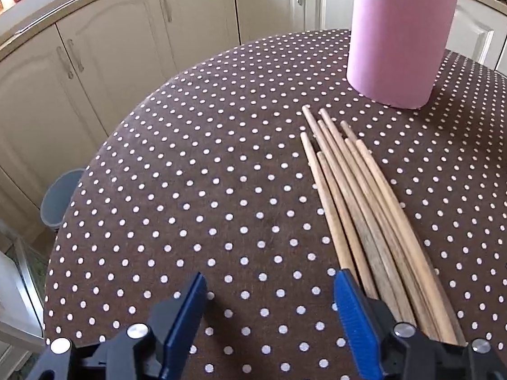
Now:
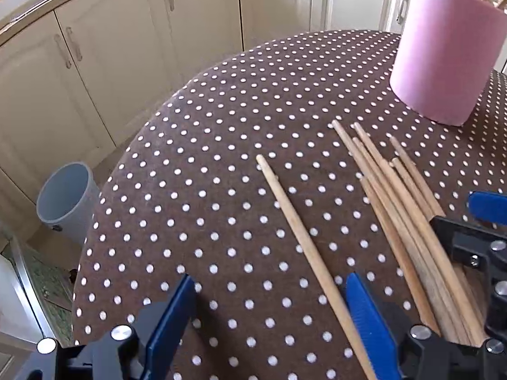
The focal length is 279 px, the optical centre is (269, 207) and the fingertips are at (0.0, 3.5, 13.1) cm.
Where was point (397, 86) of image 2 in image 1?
[350, 74]
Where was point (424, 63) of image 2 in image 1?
[371, 49]
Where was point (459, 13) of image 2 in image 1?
out of view
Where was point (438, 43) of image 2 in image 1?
[381, 29]
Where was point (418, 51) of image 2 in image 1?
[364, 39]
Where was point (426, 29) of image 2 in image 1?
[368, 16]
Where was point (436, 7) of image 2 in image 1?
out of view
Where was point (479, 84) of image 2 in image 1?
[432, 67]
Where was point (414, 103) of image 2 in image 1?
[365, 89]
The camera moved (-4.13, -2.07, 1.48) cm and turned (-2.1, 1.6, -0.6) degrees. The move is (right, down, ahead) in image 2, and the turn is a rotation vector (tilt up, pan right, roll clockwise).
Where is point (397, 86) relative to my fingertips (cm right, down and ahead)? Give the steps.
Match in image 1: (350, 74)
Lens distortion: too large to triangulate
Estimated depth ~ 19.8 cm
Right of the camera ~ 10.7 cm
Down from the camera ~ -10.1 cm
From the fingertips = (right, down, depth) - fingertips = (10.7, -10.1, 19.8) - (0.0, 3.5, 13.1) = (10.7, -13.6, 6.7) cm
Between the fingers? no
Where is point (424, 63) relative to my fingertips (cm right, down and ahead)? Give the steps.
Match in image 1: (371, 49)
Lens distortion: too large to triangulate
Estimated depth ~ 16.0 cm
Right of the camera ~ 11.4 cm
Down from the camera ~ -10.6 cm
From the fingertips = (right, down, depth) - fingertips = (11.4, -10.6, 16.0) - (0.0, 3.5, 13.1) = (11.4, -14.1, 2.9) cm
Between the fingers? no
